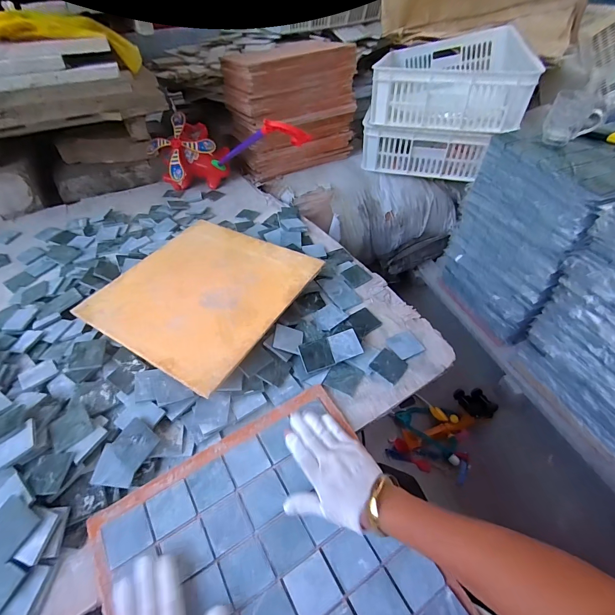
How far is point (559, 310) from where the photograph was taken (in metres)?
0.84

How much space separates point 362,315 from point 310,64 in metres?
0.72

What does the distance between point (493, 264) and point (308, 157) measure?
2.174 feet

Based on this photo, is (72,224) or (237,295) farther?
(72,224)

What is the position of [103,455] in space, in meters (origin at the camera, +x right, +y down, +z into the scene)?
(-0.276, 0.200, 0.454)

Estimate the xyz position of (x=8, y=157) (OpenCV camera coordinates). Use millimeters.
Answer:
(-856, -429, 960)

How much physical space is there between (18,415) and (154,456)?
209 millimetres

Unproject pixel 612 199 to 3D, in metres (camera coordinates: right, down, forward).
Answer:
(0.605, -0.215, 0.666)

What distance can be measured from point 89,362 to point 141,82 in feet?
2.45

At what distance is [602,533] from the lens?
2.671ft

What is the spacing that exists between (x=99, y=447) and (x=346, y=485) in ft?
1.11

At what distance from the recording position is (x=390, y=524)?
36.4 cm

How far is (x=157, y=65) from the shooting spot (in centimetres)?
129.1

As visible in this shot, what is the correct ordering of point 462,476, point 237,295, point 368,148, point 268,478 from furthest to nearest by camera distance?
point 368,148, point 462,476, point 237,295, point 268,478

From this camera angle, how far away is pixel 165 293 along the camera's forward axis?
0.61 meters

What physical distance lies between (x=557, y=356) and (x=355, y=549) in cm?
80.6

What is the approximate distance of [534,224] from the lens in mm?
810

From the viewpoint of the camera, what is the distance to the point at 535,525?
3.108 ft

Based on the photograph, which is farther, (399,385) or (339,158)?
(339,158)

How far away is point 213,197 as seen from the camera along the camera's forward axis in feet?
3.24

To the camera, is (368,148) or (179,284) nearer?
(179,284)

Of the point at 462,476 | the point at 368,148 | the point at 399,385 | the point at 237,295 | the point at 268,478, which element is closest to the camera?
the point at 268,478

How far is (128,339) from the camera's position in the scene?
0.55 metres
